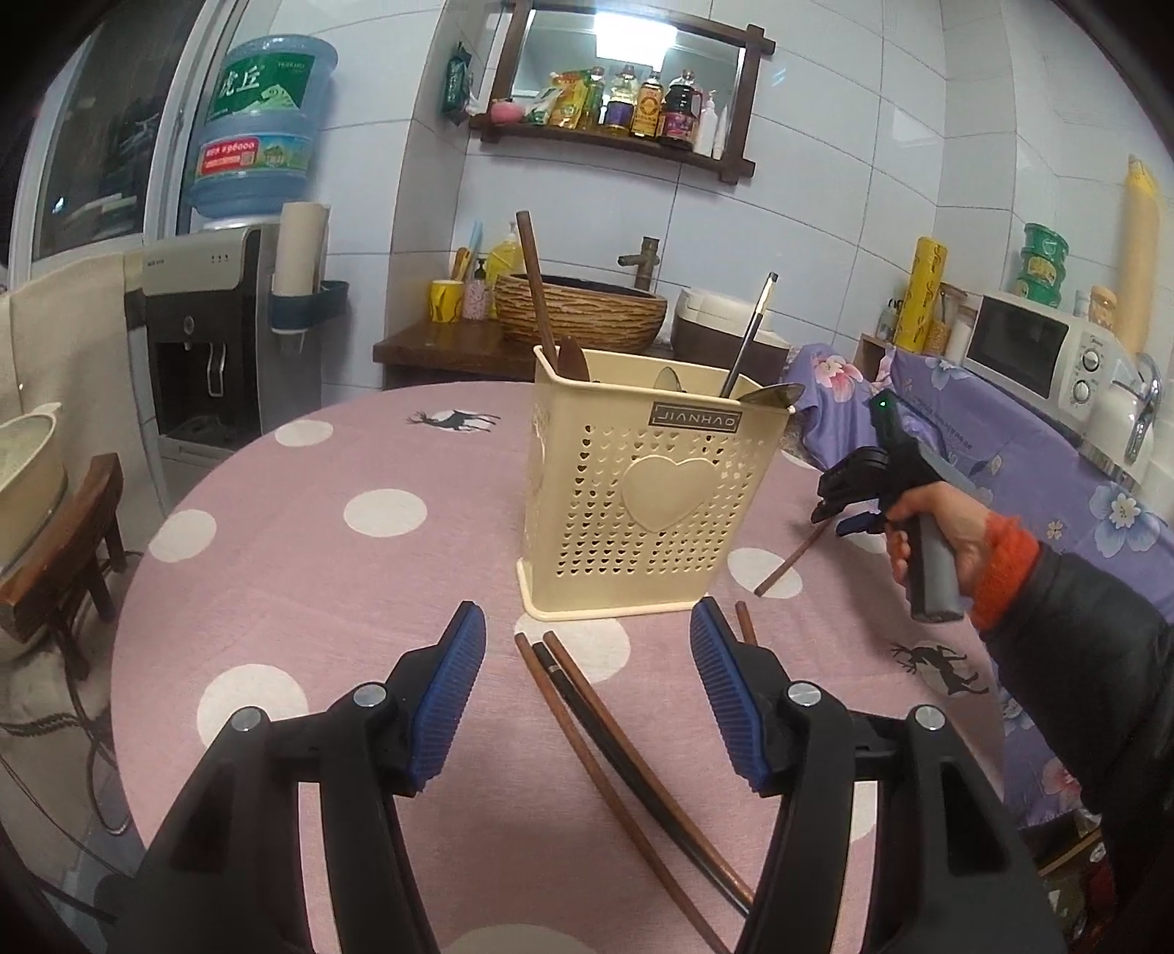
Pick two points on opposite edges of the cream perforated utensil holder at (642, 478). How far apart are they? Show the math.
Real size ≈ 16.7 cm
Opposite edges: (642, 613), (664, 361)
Size in the image = √((664 − 642)² + (613 − 361)²) = 253 px
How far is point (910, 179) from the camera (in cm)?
90.2
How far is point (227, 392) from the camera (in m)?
0.619
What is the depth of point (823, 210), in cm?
101.1
